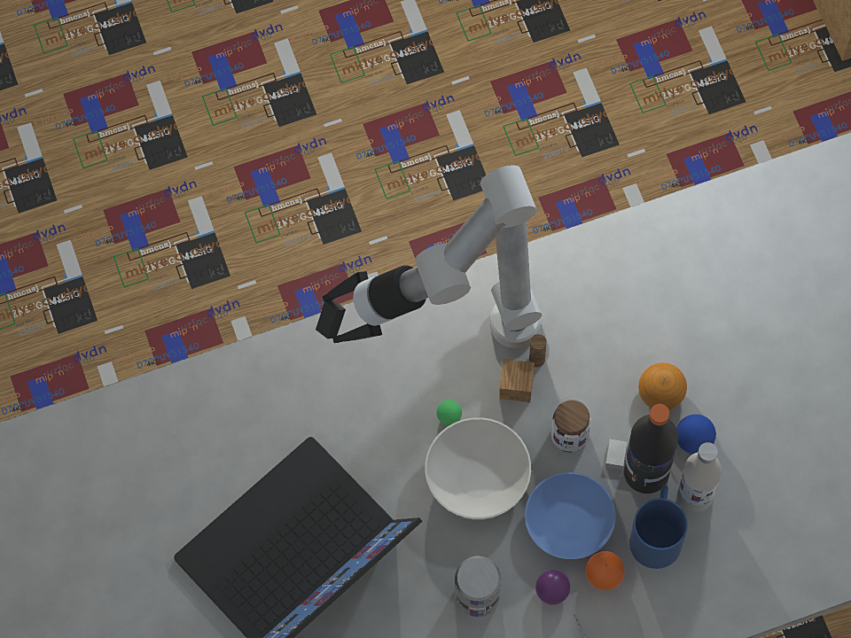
**What's the depth of the bowl at x=570, y=516 in this frame? A rough figure will do.**
about 4.1 m

**From this vantage point, how far off is pixel x=140, y=466? A rough figure will do.**
about 4.2 m

**How far from the bowl at x=570, y=516 is pixel x=425, y=111? A rough figure will do.**
about 1.3 m

**Tell me the distance between the camera and the mug at x=658, y=532. A rough figure will do.**
about 4.1 m

